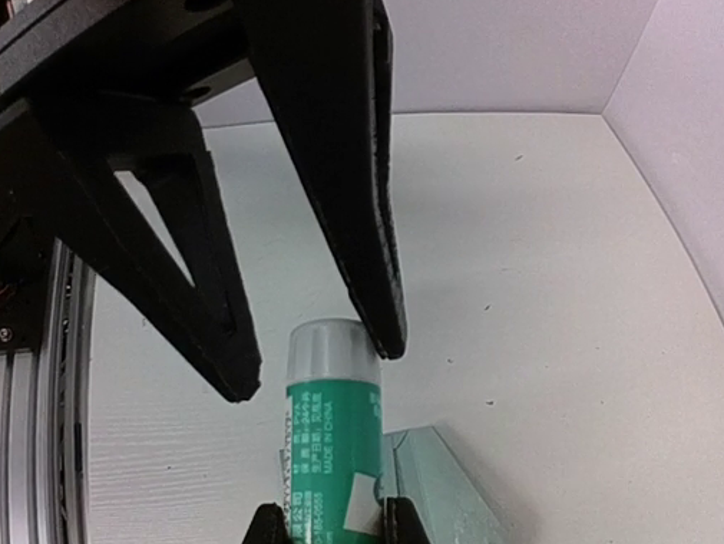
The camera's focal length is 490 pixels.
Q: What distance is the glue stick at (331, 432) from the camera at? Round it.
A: 9 centimeters
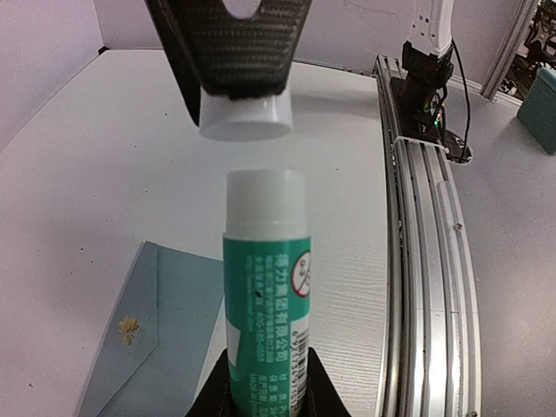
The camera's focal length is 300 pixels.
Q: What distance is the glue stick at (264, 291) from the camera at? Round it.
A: 6 centimeters
